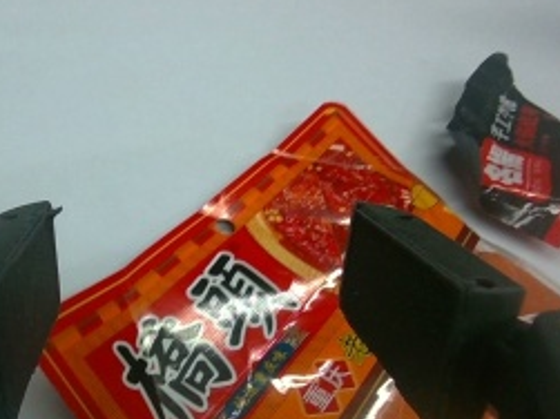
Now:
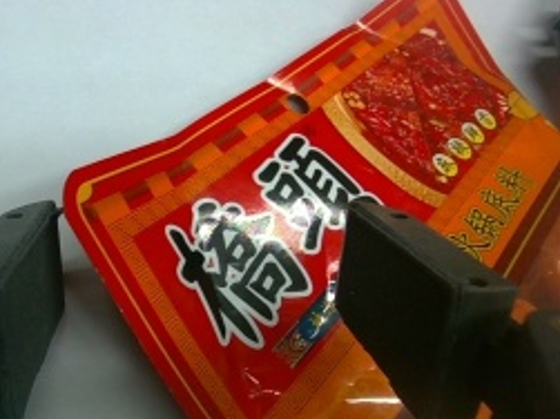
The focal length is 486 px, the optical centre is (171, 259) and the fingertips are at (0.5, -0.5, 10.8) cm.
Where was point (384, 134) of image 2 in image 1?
[299, 241]
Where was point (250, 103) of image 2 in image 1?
[185, 232]
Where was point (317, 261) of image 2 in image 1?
[240, 355]
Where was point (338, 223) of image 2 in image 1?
[258, 321]
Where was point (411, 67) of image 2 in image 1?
[323, 180]
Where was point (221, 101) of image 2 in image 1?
[163, 233]
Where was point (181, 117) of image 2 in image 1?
[129, 252]
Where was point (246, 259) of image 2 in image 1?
[181, 360]
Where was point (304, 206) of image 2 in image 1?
[229, 310]
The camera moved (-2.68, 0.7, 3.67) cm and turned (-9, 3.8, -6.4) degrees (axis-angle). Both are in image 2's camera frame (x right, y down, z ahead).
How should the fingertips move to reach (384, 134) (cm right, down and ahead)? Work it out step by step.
In image 1: (299, 241)
Lens distortion: small
With the camera's turn undone = (299, 241) rotated by (9, -3.8, 6.4) degrees = (272, 177)
Shift in x = 272 - 384 = -112 px
Pixels from centre = 272 - 171 = 101 px
Depth = (focal length * move right - pixels from centre * move ahead) / shift = (486 * (-2.68) - 101 * 3.67) / (-112) = (-1302.48 - 370.67) / (-112) = -1673.15 / (-112) = 14.9 cm
Right of the camera = (x - centre x) * depth / focal length = (384 - 171) * 14.9 / 486 = 6.5 cm
Down from the camera = (y - centre y) * depth / focal length = (134 - 259) * 14.9 / 486 = -3.8 cm
Offset = (right, down, depth) - fingertips = (6.5, -3.8, 14.9) - (0.5, -0.5, 10.8) = (6.0, -3.3, 4.1) cm
Between the fingers? no
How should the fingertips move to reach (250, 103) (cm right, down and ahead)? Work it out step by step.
In image 1: (185, 232)
Lens distortion: small
With the camera's turn undone = (185, 232) rotated by (9, -3.8, 6.4) degrees = (160, 154)
Shift in x = 160 - 250 = -90 px
Pixels from centre = 160 - 171 = -11 px
Depth = (focal length * move right - pixels from centre * move ahead) / shift = (486 * (-2.68) - (-11) * 3.67) / (-90) = (-1302.48 - (-40.37)) / (-90) = -1262.11 / (-90) = 14.0 cm
Right of the camera = (x - centre x) * depth / focal length = (250 - 171) * 14.0 / 486 = 2.3 cm
Down from the camera = (y - centre y) * depth / focal length = (103 - 259) * 14.0 / 486 = -4.5 cm
Offset = (right, down, depth) - fingertips = (2.3, -4.5, 14.0) - (0.5, -0.5, 10.8) = (1.8, -4.0, 3.2) cm
Between the fingers? no
